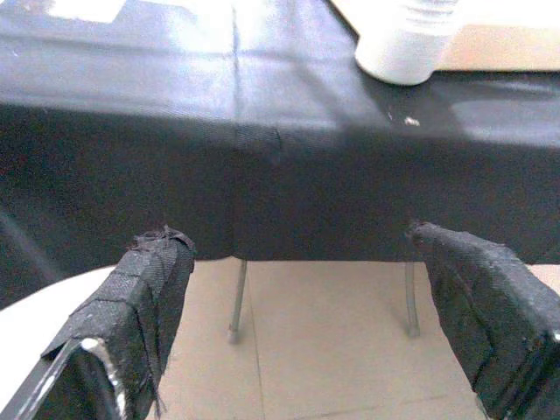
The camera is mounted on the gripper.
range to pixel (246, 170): 18.7 centimetres
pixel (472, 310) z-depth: 7.6 centimetres
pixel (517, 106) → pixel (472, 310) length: 20.6 centimetres
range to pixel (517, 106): 22.6 centimetres
